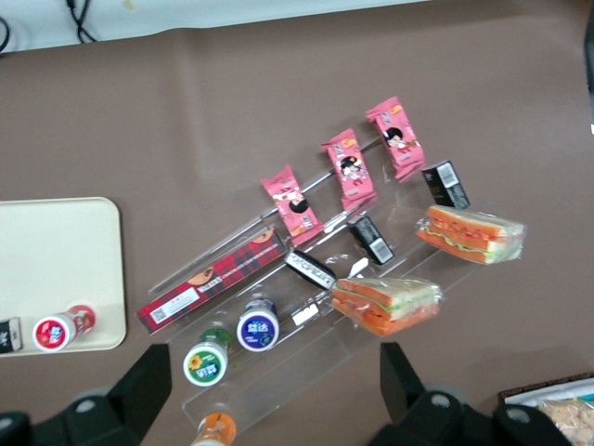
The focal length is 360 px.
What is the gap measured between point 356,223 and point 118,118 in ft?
1.490

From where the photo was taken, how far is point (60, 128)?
616 millimetres

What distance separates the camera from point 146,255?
626 millimetres

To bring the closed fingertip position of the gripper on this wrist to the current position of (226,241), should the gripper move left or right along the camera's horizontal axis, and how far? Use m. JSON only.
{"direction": "left", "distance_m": 0.118}

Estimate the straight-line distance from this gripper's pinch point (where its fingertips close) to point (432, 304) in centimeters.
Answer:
37.6

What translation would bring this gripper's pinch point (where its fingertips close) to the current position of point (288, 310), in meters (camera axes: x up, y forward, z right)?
(-0.097, 0.463, -0.012)

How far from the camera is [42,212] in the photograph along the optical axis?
615 millimetres

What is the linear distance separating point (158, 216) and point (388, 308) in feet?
1.420

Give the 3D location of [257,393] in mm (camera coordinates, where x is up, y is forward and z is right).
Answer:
(-299, 627, -77)

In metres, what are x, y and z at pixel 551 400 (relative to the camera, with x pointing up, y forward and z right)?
(-0.323, 0.647, 0.458)

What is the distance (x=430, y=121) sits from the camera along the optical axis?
650 mm

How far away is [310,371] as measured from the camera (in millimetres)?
628

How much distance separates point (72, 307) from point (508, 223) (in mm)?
700

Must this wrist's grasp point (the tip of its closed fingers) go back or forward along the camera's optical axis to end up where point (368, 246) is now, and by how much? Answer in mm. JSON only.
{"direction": "forward", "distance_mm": 351}

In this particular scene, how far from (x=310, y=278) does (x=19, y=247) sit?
516 mm

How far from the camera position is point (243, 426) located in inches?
24.59

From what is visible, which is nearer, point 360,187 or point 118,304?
point 360,187

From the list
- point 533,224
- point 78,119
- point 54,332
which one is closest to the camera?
point 54,332

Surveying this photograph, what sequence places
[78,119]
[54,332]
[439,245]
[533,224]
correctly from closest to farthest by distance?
[439,245]
[54,332]
[78,119]
[533,224]

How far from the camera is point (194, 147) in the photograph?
0.628 m

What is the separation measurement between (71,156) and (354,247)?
0.520m

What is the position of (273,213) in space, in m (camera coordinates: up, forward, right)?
(0.018, 0.633, -0.049)

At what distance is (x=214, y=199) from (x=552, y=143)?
2.076ft

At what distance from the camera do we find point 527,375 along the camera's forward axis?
66.7cm

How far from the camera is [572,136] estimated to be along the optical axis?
664 mm

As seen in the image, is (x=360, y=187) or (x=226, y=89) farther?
(x=226, y=89)

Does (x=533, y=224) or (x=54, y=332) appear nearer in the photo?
(x=54, y=332)
